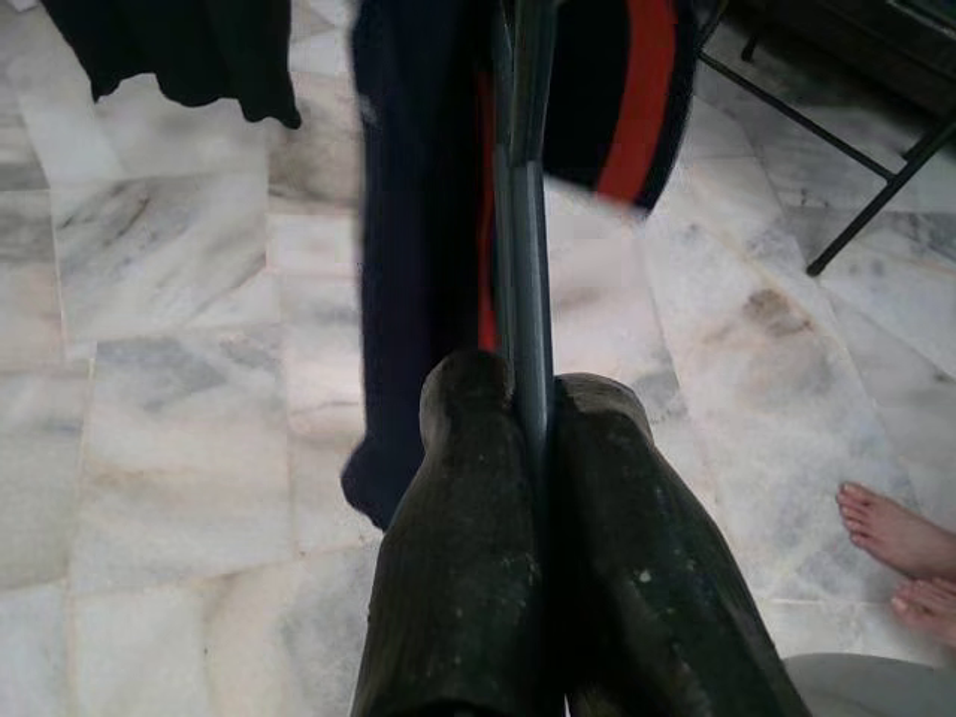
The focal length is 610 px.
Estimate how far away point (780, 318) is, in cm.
103.7
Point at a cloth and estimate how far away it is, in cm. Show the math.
Pixel: (211, 51)
Edge pixels: (81, 64), (286, 64)
Span in the image = 286 - 81 = 205 px
Physical span ≈ 30.5 cm
Depth = focal length * physical span / span in the image = 610 * 30.5 / 205 = 90.8 cm
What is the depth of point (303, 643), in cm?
73.6
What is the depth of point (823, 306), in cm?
106.0
